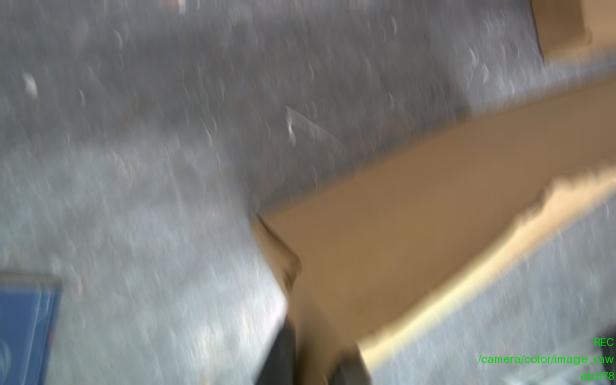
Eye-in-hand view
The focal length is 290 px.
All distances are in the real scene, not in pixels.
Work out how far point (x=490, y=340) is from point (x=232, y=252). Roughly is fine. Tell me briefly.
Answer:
Between point (x=490, y=340) and point (x=232, y=252), the distance is 33 cm.
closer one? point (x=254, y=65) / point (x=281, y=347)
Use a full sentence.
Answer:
Of point (x=254, y=65) and point (x=281, y=347), the one in front from the camera's view is point (x=281, y=347).
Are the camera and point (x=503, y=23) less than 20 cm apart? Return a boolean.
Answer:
False
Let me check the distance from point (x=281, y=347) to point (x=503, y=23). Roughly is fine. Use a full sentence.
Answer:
The segment joining point (x=281, y=347) and point (x=503, y=23) has a length of 44 cm.
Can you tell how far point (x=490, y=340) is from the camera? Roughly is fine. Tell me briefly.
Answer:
The range from the camera to point (x=490, y=340) is 36 cm.
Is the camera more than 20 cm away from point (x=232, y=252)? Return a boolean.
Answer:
True
